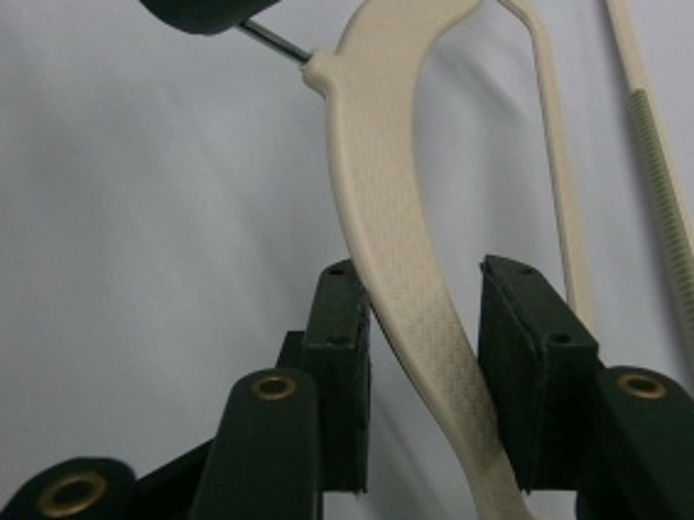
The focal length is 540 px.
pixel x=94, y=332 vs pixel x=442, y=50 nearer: pixel x=94, y=332
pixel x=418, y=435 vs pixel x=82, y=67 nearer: pixel x=418, y=435
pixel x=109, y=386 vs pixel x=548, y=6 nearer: pixel x=109, y=386
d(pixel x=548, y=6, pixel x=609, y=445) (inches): 8
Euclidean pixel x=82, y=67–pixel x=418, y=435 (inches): 5
